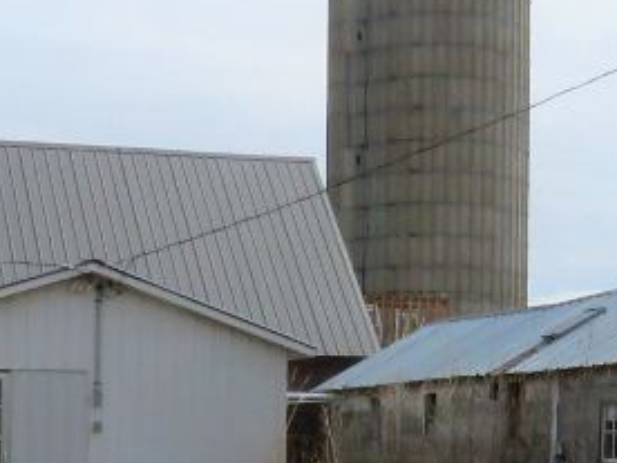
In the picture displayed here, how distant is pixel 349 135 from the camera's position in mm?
47013

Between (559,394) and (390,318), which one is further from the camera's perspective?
(390,318)

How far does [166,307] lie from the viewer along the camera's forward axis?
2537 cm

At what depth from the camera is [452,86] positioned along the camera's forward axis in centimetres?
4579

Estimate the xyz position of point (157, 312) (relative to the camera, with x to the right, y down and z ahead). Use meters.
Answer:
(-2.06, 1.10, 25.34)

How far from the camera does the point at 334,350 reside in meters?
33.9

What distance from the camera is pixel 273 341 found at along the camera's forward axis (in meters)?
25.7

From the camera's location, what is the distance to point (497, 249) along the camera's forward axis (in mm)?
46516

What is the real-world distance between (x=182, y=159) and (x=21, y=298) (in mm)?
12646

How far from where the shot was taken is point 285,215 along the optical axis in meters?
36.1

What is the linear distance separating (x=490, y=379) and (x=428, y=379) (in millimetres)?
2098

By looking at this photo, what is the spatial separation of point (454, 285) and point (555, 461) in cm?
2166

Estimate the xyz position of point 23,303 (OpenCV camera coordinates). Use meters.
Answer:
(-3.77, 0.94, 24.59)

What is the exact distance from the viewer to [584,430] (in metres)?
24.1

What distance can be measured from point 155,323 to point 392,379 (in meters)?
5.95

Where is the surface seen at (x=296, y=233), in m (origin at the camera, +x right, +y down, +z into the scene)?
(-0.24, 0.04, 35.79)

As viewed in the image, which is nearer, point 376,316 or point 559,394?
point 559,394

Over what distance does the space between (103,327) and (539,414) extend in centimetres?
602

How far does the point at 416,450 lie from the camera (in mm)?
27857

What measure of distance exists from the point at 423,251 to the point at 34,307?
22.5 meters
